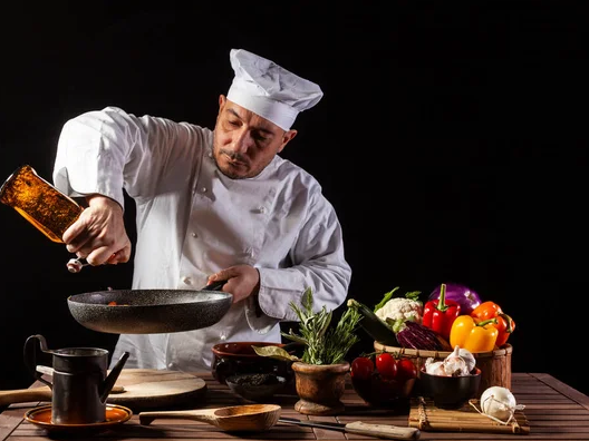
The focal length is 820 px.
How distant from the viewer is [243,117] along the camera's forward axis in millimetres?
3078

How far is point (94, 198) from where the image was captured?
8.02 ft

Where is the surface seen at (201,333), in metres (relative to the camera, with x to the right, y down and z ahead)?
(-0.36, 0.43, 3.15)

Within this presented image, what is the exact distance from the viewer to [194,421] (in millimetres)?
2113

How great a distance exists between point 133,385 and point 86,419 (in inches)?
12.8

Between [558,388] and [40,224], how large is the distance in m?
1.68

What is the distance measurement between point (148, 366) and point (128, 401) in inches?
44.3

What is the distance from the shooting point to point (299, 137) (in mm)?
4046

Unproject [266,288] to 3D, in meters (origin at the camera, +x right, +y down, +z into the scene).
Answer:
(-0.10, 0.25, 3.02)

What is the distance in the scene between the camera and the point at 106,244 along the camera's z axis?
2.28 meters

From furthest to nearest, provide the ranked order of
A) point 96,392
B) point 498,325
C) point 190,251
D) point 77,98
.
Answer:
point 77,98, point 190,251, point 498,325, point 96,392

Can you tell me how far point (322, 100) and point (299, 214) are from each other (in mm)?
852

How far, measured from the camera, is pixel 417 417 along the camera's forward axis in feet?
6.84

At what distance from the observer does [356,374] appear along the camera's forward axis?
222 centimetres

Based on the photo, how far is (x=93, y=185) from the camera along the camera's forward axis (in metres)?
2.49

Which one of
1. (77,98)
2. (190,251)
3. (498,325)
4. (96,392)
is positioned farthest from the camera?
(77,98)

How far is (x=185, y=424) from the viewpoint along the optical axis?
207 centimetres

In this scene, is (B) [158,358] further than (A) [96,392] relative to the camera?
Yes

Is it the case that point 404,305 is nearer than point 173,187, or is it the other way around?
point 404,305

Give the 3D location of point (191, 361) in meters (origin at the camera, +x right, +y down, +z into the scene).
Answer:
(-0.40, 0.54, 3.15)

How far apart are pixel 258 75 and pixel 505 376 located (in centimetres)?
147

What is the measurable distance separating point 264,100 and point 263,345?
1.01 metres

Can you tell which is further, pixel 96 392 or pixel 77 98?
pixel 77 98
